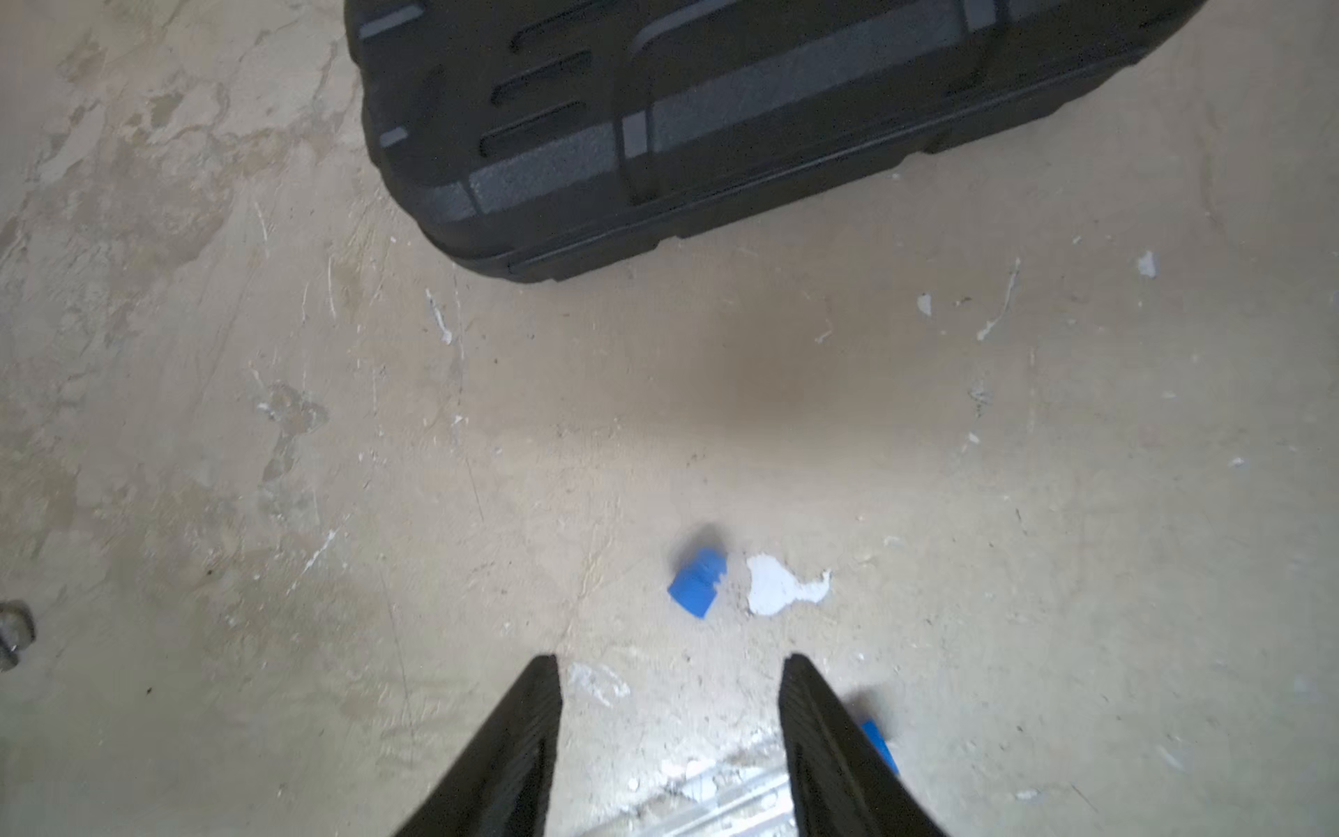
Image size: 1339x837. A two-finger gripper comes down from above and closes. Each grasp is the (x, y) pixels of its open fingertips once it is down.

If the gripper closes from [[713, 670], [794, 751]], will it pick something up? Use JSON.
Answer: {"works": false, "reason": "misses"}

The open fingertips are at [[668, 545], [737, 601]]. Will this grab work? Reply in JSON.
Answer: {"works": true}

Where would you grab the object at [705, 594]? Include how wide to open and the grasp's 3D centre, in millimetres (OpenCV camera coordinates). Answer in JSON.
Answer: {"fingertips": [[662, 541], [743, 609]], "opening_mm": 37, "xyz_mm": [13, 55, 176]}

